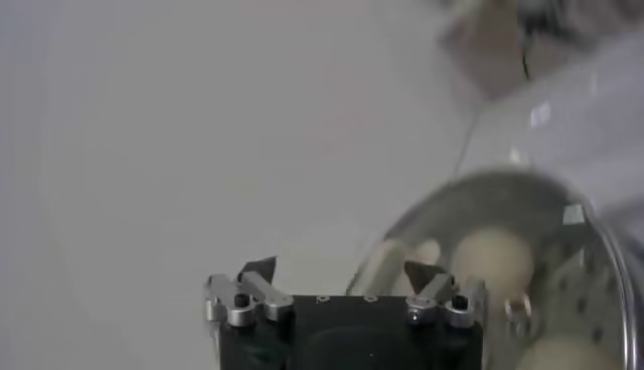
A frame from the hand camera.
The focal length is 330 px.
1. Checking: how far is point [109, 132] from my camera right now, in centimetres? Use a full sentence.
From the viewpoint of this photo, point [109, 132] is 51 cm away.
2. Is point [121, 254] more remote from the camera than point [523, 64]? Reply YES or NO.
NO.
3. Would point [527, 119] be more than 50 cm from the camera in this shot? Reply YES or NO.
YES.
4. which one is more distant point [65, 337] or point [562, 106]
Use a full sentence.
In terms of distance to the camera, between point [65, 337] and point [562, 106] the larger belongs to point [562, 106].
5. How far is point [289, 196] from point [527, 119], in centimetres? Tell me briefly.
The 3D distance between point [289, 196] and point [527, 119] comes to 61 cm.
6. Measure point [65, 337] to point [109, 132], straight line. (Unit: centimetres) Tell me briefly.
Straight-line distance, point [65, 337] to point [109, 132]: 30 cm.
